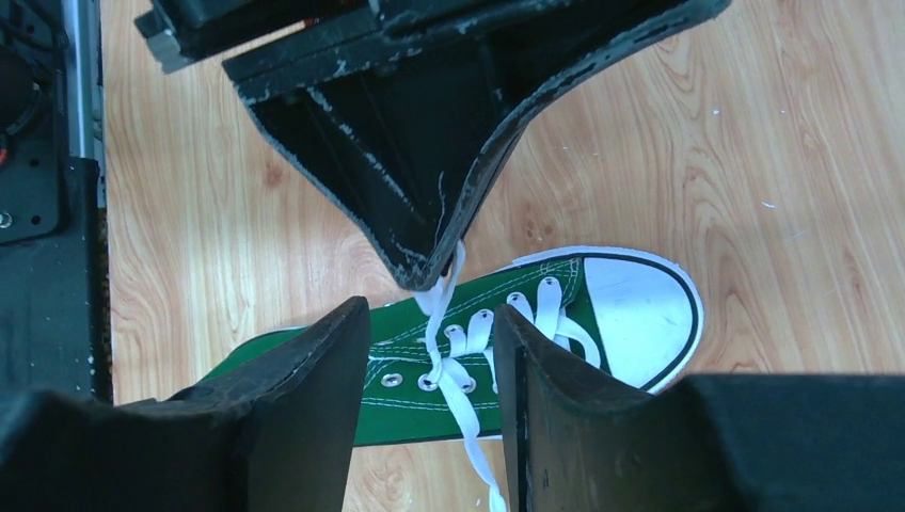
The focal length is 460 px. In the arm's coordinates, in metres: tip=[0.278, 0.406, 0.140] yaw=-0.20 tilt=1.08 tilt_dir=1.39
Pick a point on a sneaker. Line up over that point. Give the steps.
Sneaker: pixel (607, 299)
Spot straight below the gripper: (443, 321)
Offset right in the image ≈ 0.080 m
Offset up in the image ≈ 0.010 m
Image right, in the arm's axes = (cos(yaw), sin(yaw)) = (cos(-0.20), sin(-0.20)) = (0.980, -0.199)
Image up, in the arm's axes = (-sin(yaw), cos(yaw)) = (0.199, 0.980)
Move = offset right · image right + offset up · image up = 0.080 · (0.980, -0.199) + 0.010 · (0.199, 0.980) = (0.080, -0.006) m
New position = tip + move = (0.278, 0.406) + (0.080, -0.006) = (0.358, 0.400) m
Length of the move = √(0.080² + (-0.006)²) = 0.080 m
Lined up to begin with (within 0.02 m)? 0.080 ≥ 0.02, so no
